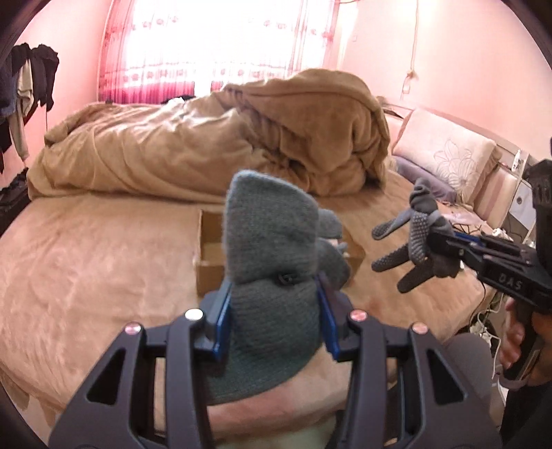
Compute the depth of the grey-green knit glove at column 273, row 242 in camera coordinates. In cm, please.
The depth is 9.5 cm.
